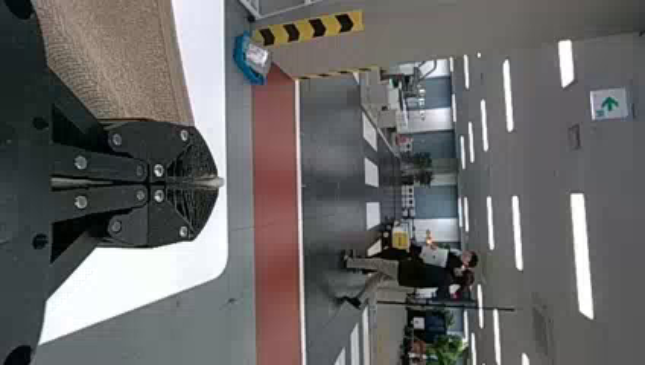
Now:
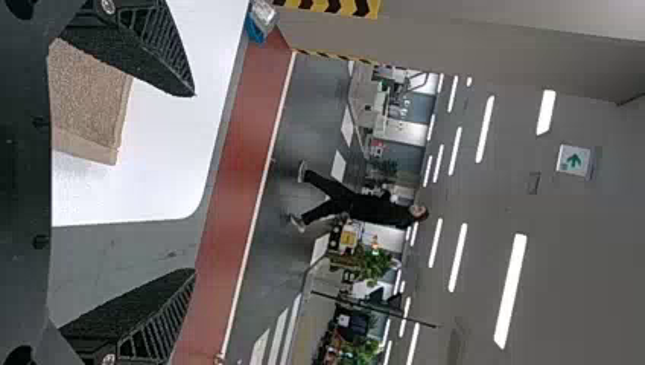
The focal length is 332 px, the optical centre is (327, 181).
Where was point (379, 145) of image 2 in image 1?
[407, 140]
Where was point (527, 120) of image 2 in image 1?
[549, 76]
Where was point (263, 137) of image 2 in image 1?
[289, 167]
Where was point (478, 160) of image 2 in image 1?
[510, 128]
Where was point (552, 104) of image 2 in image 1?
[571, 52]
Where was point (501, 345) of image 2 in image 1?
[589, 315]
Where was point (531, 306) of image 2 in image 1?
[609, 266]
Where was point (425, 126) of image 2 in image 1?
[448, 109]
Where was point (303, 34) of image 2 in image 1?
[300, 63]
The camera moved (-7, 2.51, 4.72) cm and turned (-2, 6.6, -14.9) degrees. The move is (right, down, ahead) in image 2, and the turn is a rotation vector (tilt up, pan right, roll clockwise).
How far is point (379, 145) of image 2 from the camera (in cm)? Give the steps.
Match in image 1: (407, 140)
Lens distortion: small
With the camera's turn undone = (407, 140) rotated by (2, -6.6, 14.9) degrees = (377, 146)
Shift in x = 377 - 379 = -2 px, too small to triangulate
Depth by eye: about 1380.3 cm
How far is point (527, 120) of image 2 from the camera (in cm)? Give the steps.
Match in image 1: (549, 76)
Lens distortion: small
With the camera's turn undone = (549, 76) rotated by (2, -6.6, 14.9) degrees = (518, 123)
Shift in x = 518 - 527 = -9 px, too small to triangulate
Depth by eye: about 425.0 cm
